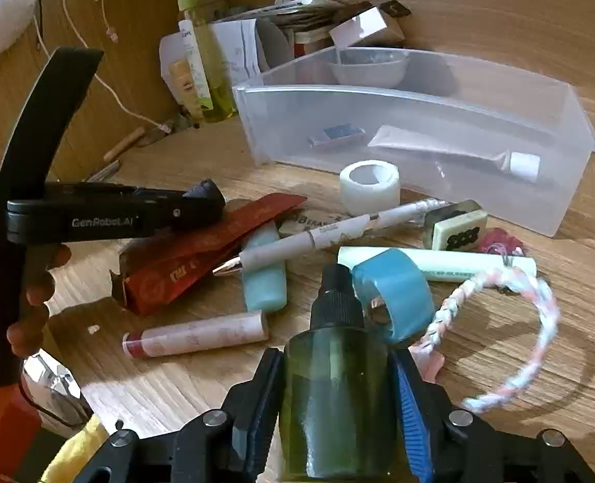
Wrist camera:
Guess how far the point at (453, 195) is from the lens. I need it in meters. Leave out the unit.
0.191
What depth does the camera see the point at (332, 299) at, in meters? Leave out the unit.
0.117
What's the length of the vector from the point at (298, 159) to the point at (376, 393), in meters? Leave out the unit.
0.207
